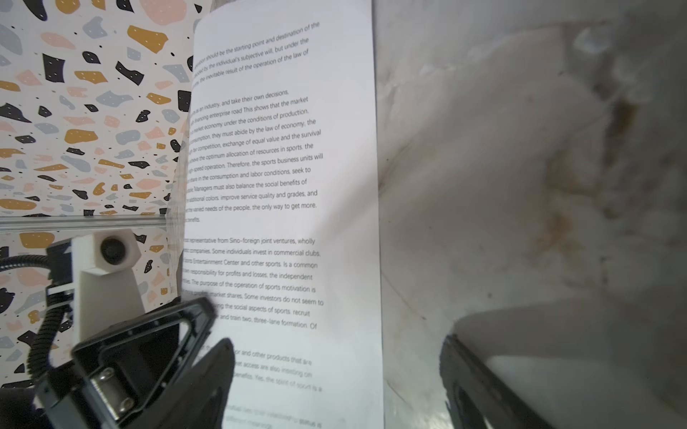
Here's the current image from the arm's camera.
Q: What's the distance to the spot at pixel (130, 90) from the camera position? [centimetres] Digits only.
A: 48.1
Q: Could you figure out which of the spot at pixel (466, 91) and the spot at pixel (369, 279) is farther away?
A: spot at pixel (369, 279)
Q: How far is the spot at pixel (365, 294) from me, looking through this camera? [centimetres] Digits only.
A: 12.5
